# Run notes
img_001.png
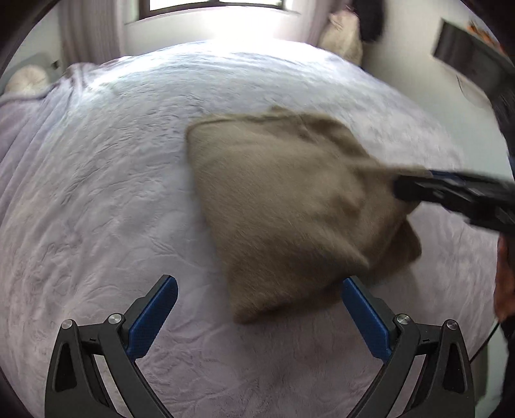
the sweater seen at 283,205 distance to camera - 13.9 cm
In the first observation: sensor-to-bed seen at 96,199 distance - 19.9 cm
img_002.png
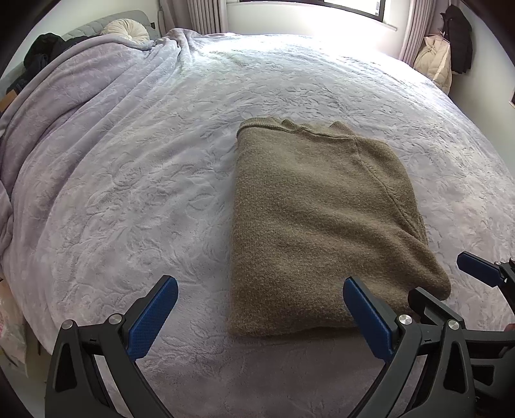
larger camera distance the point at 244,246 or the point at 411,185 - The point at 411,185
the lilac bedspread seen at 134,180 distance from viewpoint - 25.1 cm
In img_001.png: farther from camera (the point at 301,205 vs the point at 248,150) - The point at 248,150
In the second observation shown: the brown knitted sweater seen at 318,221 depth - 16.1 cm
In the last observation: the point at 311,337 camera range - 14.4 cm
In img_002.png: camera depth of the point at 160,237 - 19.9 cm
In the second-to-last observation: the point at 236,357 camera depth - 12.2 cm
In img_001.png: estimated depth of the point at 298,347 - 12.8 cm
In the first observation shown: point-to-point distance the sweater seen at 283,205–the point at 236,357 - 12.0 cm
